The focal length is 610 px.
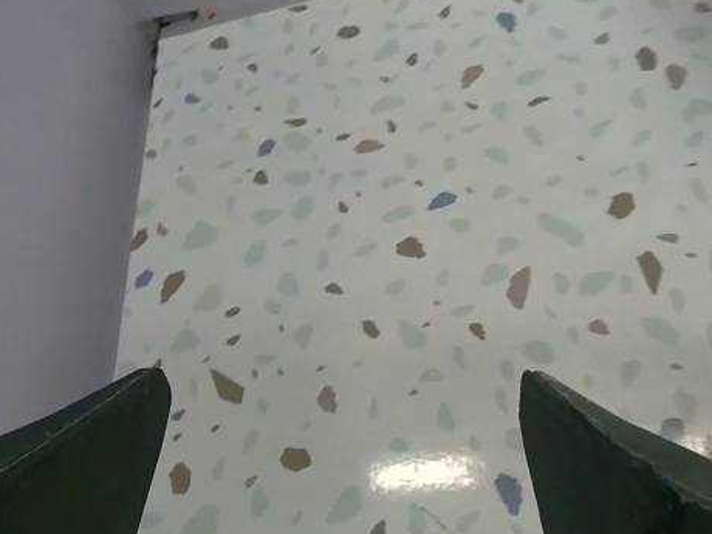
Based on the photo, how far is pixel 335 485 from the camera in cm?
34.1

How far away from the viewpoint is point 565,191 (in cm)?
37.4

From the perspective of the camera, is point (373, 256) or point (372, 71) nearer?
point (373, 256)

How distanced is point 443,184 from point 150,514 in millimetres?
277

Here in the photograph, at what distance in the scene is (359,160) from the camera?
0.43 m

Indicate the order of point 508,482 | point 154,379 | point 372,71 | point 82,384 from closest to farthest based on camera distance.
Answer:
point 154,379 → point 508,482 → point 82,384 → point 372,71

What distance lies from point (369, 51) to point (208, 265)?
0.672 ft

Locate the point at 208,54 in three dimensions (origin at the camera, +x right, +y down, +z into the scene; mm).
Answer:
(-125, -180, 519)

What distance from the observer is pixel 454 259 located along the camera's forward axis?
377mm

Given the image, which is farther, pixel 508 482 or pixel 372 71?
pixel 372 71

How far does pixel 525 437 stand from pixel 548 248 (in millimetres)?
240

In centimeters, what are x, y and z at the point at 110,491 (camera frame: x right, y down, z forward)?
(-4.7, 4.3, 11.5)

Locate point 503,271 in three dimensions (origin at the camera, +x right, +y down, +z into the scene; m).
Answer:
(0.090, 0.003, 0.364)

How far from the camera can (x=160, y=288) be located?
43.4cm

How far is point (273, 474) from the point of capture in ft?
1.16

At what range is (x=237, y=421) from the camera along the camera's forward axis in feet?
1.23

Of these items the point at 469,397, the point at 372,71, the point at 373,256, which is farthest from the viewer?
the point at 372,71

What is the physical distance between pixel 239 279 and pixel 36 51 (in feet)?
0.72

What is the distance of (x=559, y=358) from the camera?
0.33 meters

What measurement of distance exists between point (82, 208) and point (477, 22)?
325mm

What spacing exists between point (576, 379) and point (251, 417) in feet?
0.64

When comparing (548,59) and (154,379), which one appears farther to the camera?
(548,59)

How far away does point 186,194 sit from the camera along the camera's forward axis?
0.46 m
